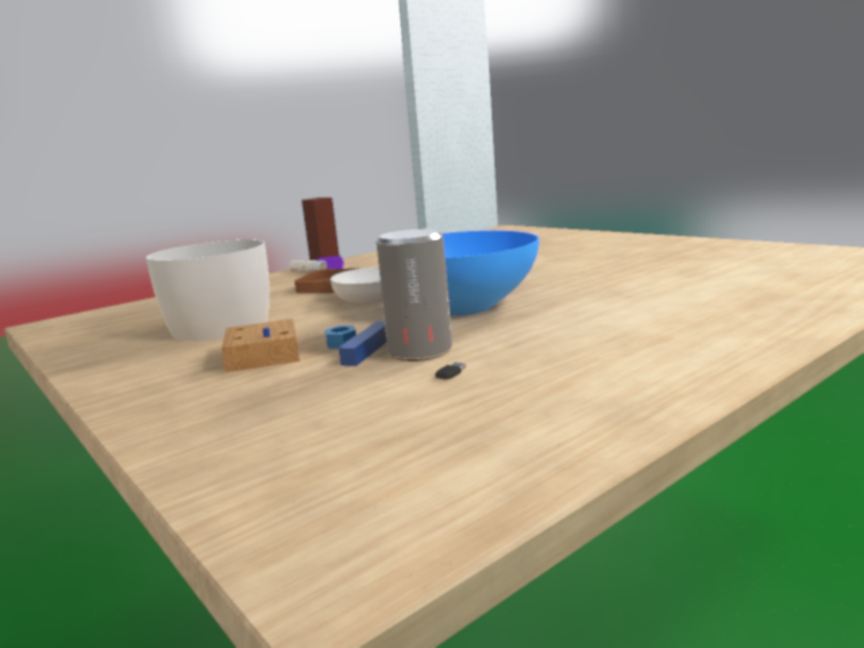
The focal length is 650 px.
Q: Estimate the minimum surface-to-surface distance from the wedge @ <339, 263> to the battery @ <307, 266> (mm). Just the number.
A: 8
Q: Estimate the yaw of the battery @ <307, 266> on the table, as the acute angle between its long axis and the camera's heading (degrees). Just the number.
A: 57
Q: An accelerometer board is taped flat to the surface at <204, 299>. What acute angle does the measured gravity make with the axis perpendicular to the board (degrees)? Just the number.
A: 85
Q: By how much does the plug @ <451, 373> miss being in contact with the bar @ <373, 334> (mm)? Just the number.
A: 92
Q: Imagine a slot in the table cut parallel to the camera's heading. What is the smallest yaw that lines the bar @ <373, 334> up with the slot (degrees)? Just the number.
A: 21
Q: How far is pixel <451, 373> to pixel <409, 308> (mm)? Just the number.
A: 81
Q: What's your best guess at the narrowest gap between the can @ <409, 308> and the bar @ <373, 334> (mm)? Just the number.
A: 17
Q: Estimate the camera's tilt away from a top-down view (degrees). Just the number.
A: 74
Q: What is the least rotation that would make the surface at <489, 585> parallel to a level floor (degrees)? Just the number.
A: 90
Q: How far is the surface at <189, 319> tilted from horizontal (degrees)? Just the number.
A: 80
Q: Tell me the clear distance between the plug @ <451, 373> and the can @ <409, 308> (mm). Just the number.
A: 33
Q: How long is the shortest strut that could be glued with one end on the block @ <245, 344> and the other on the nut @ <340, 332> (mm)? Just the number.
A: 32
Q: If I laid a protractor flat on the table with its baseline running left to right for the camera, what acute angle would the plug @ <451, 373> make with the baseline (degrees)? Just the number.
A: 54
